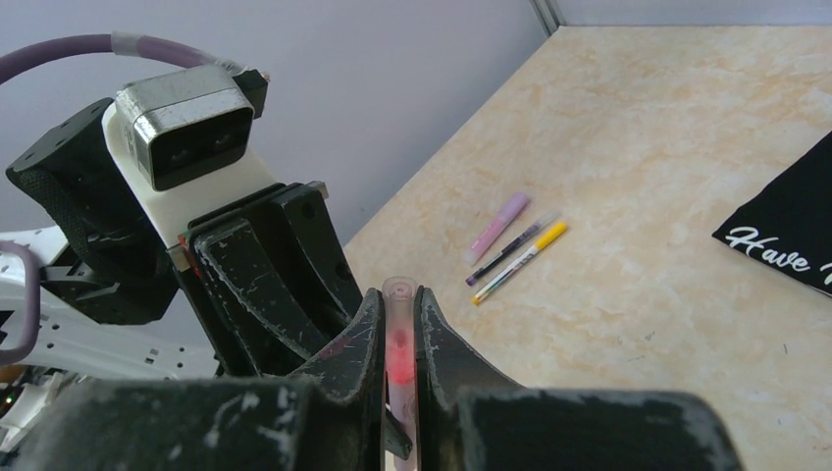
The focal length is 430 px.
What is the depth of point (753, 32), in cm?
50.8
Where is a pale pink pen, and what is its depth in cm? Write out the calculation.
Position in the image: (498, 228)
Endpoints: (467, 258), (525, 194)
Apparent span = √((525 - 467)² + (258 - 194)²) = 86 px
Actual span ≈ 11.2 cm
Distance from the camera = focal length · actual span / apparent span = 430 · 11.2 / 86 = 56.0 cm
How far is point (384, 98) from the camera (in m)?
0.752
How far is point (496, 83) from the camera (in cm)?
83.1
